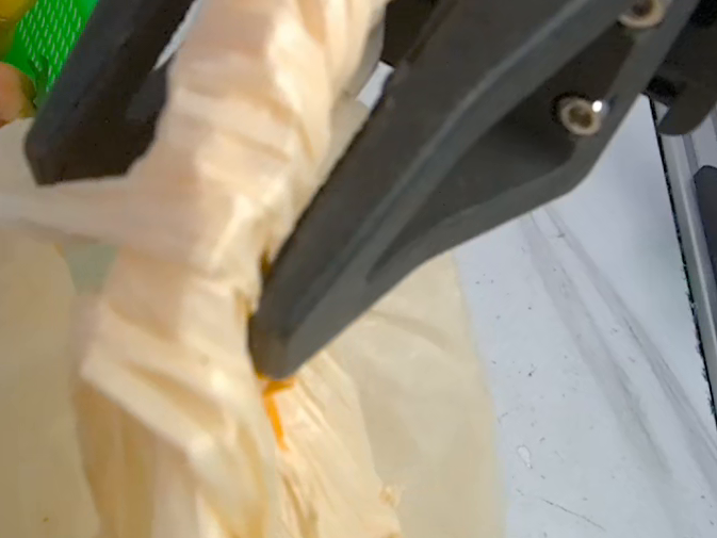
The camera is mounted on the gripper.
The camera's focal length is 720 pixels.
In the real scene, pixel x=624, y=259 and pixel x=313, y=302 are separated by 45 cm, point to point.
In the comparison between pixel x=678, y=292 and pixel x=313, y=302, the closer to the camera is pixel x=313, y=302.
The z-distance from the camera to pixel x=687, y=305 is 49 cm.
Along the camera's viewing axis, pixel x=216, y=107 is 7 cm out.
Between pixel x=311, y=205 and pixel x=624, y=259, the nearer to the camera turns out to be pixel x=311, y=205.
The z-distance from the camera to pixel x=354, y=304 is 9 cm.
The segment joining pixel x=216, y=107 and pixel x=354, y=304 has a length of 3 cm.
